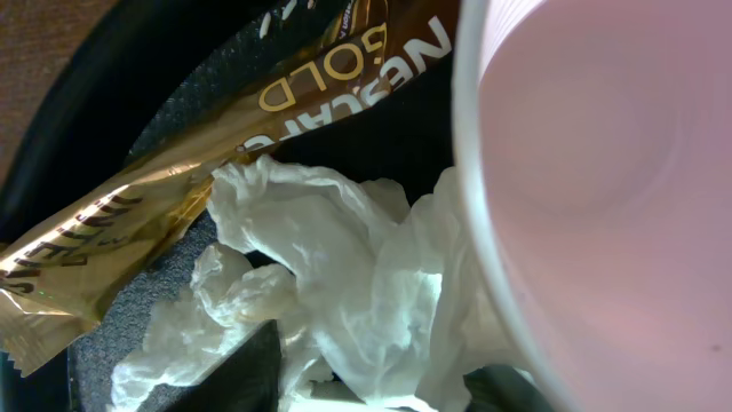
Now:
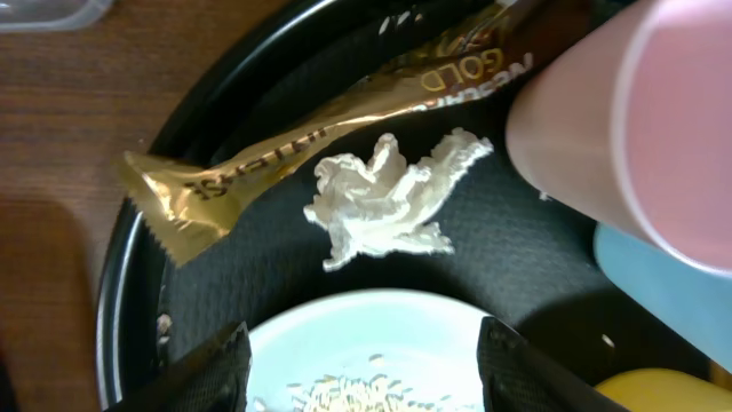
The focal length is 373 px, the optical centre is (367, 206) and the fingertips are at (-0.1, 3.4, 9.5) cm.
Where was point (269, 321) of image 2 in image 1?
out of view
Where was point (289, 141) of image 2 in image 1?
[74, 215]
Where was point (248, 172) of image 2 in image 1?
[40, 260]
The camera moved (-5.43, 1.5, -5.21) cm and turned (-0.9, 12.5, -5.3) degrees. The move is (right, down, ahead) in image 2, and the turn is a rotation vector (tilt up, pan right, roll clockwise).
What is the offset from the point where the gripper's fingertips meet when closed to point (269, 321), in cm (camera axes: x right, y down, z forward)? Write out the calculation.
In image 1: out of view, so can't triangulate
Depth by eye ≈ 15.7 cm
Right of the camera = (x − centre x) × depth / focal length = (269 − 367) × 15.7 / 373 = -4.1 cm
Down from the camera = (y − centre y) × depth / focal length = (321 − 206) × 15.7 / 373 = 4.8 cm
Offset = (right, down, depth) − fingertips = (-4.1, 4.8, 15.7) − (-0.1, 3.4, 9.5) = (-4.0, 1.4, 6.2) cm
Is that point where the fingertips would close? no
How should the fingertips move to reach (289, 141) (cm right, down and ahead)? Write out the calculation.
In image 1: (74, 215)
Lens distortion: small
Corrected for the turn = (74, 215) rotated by (0.9, -12.5, 5.3) degrees = (-87, 173)
Disparity in x = -87 − 289 = -376 px
Pixels from centre = -87 − 367 = -454 px
Depth = (focal length × move right − pixels from centre × move ahead) / disparity = (373 × (-5.43) − (-454) × (-5.21)) / (-376) = (-2025.39 − 2365.34) / (-376) = -4390.73 / (-376) = 11.7 cm
Right of the camera = (x − centre x) × depth / focal length = (289 − 367) × 11.7 / 373 = -2.4 cm
Down from the camera = (y − centre y) × depth / focal length = (141 − 206) × 11.7 / 373 = -2.0 cm
Offset = (right, down, depth) − fingertips = (-2.4, -2.0, 11.7) − (-0.1, 3.4, 9.5) = (-2.3, -5.4, 2.2) cm
Is that point where the fingertips would close? no
